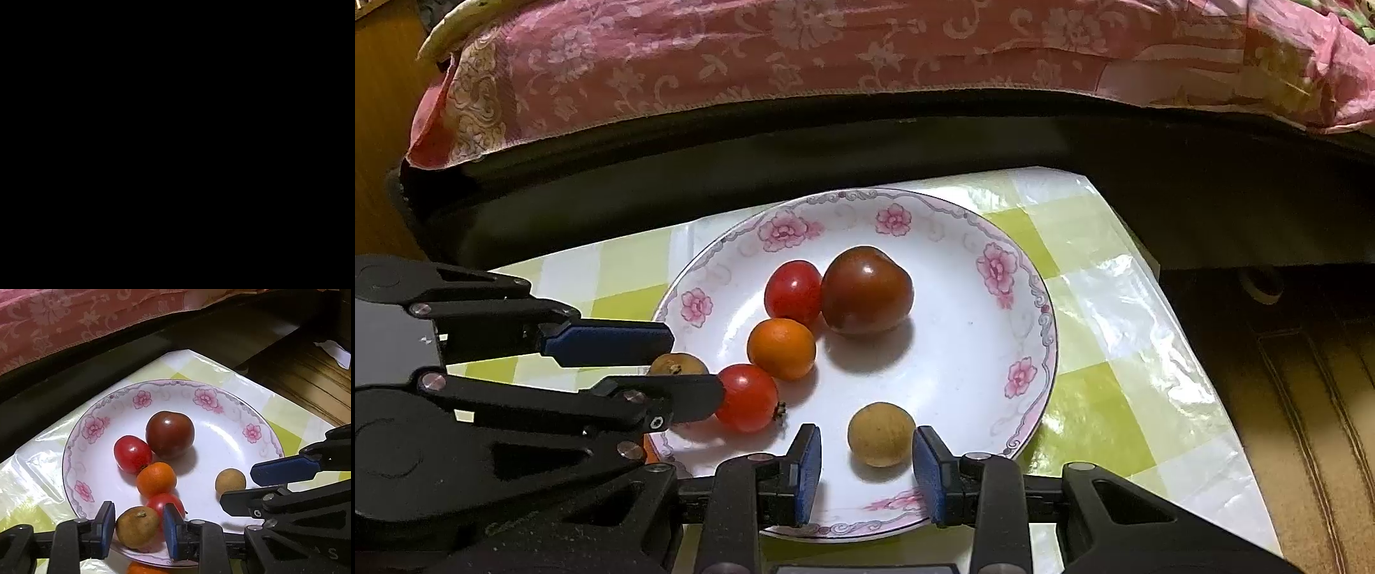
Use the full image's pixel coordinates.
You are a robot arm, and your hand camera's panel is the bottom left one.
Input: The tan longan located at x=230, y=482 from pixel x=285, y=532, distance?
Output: approx. 9.5 centimeters
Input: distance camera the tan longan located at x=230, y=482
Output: approx. 19.6 centimeters
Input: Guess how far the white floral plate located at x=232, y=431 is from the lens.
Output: approx. 25.2 centimeters
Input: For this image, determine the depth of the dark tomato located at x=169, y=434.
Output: approx. 21.3 centimeters
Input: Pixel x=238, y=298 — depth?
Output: approx. 43.9 centimeters
